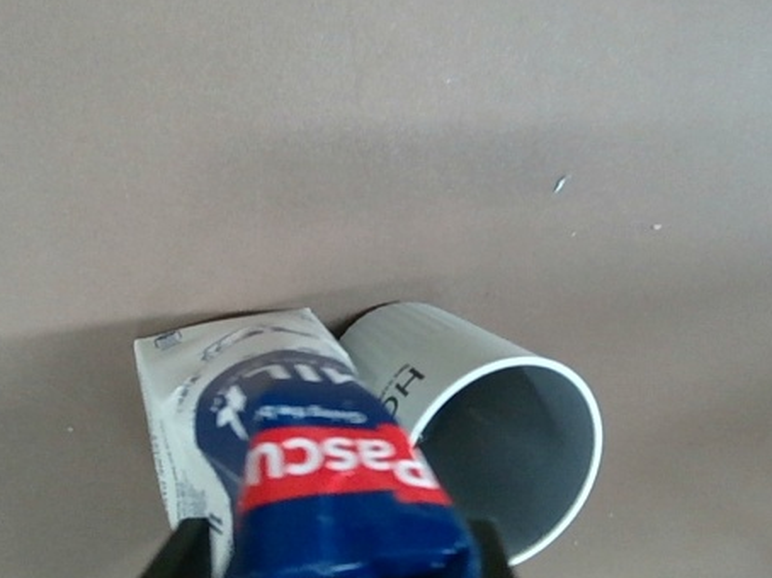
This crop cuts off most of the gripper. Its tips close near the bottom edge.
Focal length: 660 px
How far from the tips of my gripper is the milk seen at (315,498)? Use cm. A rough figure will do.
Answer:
4 cm
